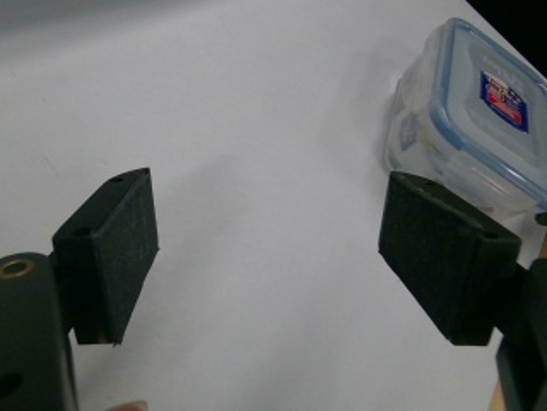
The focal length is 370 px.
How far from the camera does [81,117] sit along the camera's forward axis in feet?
0.521

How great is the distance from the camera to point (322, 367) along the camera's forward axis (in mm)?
159

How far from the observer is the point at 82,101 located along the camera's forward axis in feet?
0.534

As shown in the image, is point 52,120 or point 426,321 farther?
point 426,321

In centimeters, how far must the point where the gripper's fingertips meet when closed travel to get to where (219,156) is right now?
8.2

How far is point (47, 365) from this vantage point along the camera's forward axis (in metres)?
0.049

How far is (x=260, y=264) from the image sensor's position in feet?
0.552

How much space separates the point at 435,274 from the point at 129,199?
0.074m

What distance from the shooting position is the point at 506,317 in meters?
0.077

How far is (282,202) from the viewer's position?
19.0cm

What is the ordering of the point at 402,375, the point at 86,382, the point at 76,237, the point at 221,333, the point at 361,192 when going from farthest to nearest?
1. the point at 361,192
2. the point at 402,375
3. the point at 221,333
4. the point at 86,382
5. the point at 76,237

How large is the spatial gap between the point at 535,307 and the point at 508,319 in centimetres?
1.1

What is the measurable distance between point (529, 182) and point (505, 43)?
29.4 cm

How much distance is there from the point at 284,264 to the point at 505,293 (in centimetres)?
10.4

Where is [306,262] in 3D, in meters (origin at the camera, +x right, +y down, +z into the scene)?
(0.016, 0.027, 0.180)

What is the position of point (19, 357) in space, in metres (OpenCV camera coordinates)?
(-0.036, 0.022, 0.050)

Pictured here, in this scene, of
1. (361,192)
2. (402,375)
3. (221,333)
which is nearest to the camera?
(221,333)

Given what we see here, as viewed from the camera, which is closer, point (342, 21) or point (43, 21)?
point (43, 21)

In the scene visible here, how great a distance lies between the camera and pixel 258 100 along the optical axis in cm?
21.4

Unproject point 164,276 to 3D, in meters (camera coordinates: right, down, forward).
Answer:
(-0.043, 0.028, 0.145)

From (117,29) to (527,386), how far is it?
0.705 feet

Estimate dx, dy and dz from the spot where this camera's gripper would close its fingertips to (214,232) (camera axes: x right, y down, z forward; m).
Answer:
(-0.023, 0.016, 0.057)

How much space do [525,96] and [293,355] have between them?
0.715 feet

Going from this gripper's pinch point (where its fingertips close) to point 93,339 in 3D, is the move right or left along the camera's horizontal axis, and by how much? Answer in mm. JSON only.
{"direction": "left", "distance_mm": 35}

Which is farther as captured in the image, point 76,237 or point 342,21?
point 342,21

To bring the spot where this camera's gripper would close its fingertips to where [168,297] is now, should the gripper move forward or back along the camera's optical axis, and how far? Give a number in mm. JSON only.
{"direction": "forward", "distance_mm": 35}

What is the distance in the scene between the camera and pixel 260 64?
22.9cm
